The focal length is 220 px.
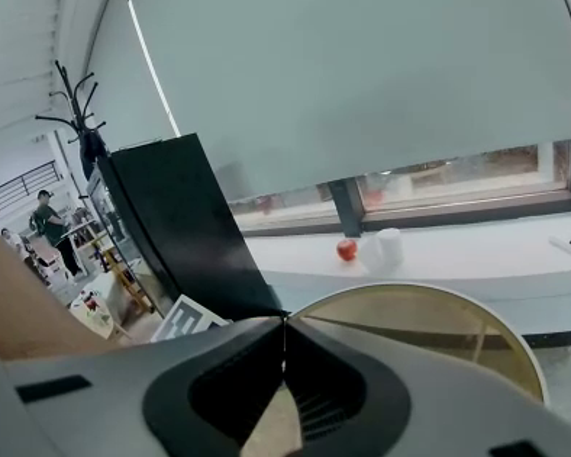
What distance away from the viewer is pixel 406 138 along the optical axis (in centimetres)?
58.5

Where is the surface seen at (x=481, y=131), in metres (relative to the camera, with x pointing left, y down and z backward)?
(-0.550, -0.263, -0.452)

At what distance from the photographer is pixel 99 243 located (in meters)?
2.049

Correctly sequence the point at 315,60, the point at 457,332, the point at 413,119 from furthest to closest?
the point at 315,60, the point at 413,119, the point at 457,332

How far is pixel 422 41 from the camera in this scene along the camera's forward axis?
41.5cm

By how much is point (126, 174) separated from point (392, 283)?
84.0 centimetres

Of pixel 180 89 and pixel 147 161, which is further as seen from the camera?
pixel 180 89

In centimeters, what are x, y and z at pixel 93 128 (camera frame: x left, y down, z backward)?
(98.1, -48.9, -84.1)

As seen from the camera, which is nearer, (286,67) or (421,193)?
(286,67)

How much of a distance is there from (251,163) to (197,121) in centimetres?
40.2

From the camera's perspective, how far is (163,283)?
693mm

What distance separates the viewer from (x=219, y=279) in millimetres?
846

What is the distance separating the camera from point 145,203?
634mm

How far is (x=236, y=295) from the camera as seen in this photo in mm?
908

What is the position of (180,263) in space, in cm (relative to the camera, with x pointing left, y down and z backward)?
(36.3, 12.3, -72.0)

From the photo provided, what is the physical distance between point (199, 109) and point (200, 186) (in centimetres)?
48.2

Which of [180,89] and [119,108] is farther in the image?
[119,108]

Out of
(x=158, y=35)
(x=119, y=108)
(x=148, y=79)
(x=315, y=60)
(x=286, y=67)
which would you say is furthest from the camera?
(x=119, y=108)

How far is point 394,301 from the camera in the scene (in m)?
0.537

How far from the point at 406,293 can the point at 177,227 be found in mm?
738

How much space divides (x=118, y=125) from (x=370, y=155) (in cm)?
215.2

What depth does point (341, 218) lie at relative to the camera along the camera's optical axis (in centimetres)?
92.8

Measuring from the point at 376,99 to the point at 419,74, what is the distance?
0.147 meters
